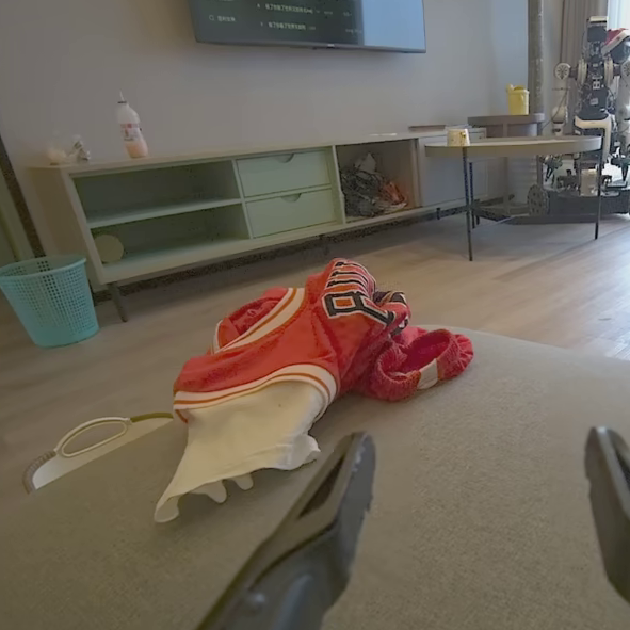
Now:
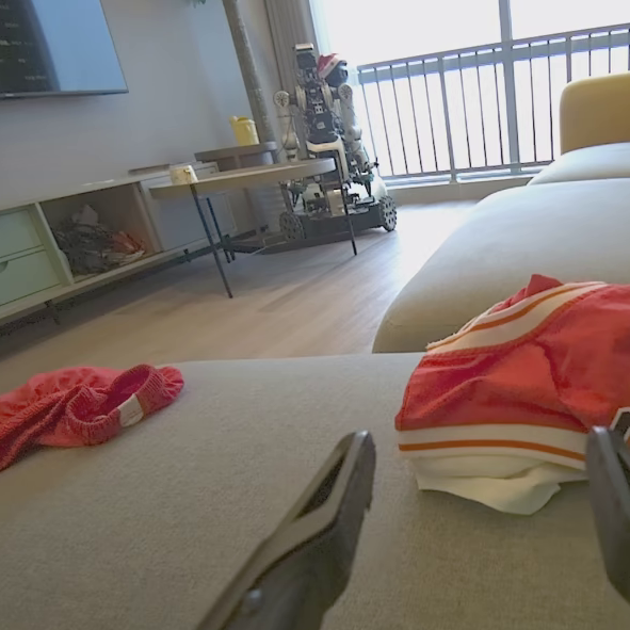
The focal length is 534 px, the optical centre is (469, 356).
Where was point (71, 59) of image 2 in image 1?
[378, 15]
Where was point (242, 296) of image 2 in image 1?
[481, 261]
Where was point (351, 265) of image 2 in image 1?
[589, 249]
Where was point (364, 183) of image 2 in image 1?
[621, 166]
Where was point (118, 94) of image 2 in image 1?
[416, 53]
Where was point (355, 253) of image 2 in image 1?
[596, 236]
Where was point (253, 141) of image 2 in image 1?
[523, 111]
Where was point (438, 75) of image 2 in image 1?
out of view
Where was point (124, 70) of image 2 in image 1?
[422, 32]
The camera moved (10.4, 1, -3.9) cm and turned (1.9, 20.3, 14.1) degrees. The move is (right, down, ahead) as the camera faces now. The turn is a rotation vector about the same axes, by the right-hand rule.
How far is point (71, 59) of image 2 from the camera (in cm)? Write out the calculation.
Same point in image 1: (378, 15)
Lens distortion: too large to triangulate
Estimated depth ≈ 232.6 cm
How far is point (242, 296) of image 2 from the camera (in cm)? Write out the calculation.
Same point in image 1: (481, 261)
Lens distortion: small
Corrected for the turn = (481, 261) rotated by (-1.9, -20.3, -14.1) degrees = (264, 298)
Shift in x = 264 − 242 = 22 px
Pixels from centre = 264 − 469 = -205 px
Depth = (focal length × move right − pixels from centre × move ahead) / shift = (534 × 10.4 − (-205) × (-3.9)) / 22 = (5553.6 − 799.5) / 22 = 4754.1 / 22 = 216.1 cm
